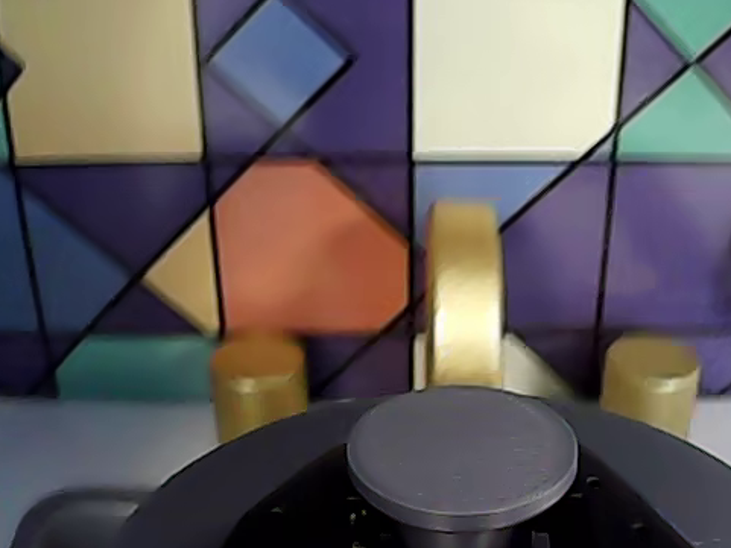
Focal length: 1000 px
How far into the scene is the spot at 339,90, counting from the camera?
Answer: It's 28.7 centimeters away.
How far into the scene is the gold faucet seen at 462,296, counting from the camera?
Answer: It's 22.9 centimeters away.
How far into the scene is the spot at 646,233, counting from the camera?
Answer: It's 30.1 centimeters away.
